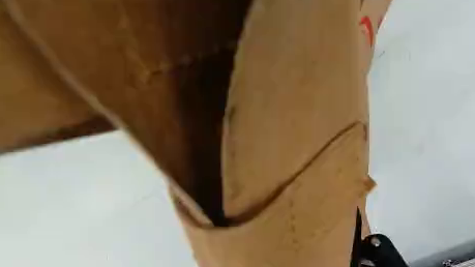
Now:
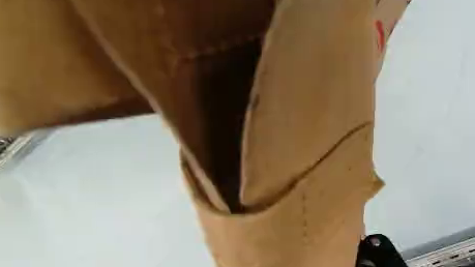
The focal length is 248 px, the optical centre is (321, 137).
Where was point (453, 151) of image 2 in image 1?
[466, 148]
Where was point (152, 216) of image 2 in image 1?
[70, 242]
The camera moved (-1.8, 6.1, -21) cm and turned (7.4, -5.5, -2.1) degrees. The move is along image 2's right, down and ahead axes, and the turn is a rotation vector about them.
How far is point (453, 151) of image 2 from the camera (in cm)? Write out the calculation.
Match in image 1: (466, 148)
Lens distortion: small
Corrected for the turn = (466, 148) rotated by (-7.4, 5.5, 2.1) degrees = (502, 189)
Parallax in x = 502 - 453 = 49 px
Pixels from centre = 502 - 321 = 181 px
Depth = (focal length * move right - pixels from centre * move ahead) / parallax = (248 * (-1.8) - 181 * (-21)) / 49 = (-446.4 - (-3801)) / 49 = 3354.6 / 49 = 68.5 cm
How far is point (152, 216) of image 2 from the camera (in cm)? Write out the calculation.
Match in image 1: (70, 242)
Lens distortion: too large to triangulate
Depth by eye ~ 88.3 cm
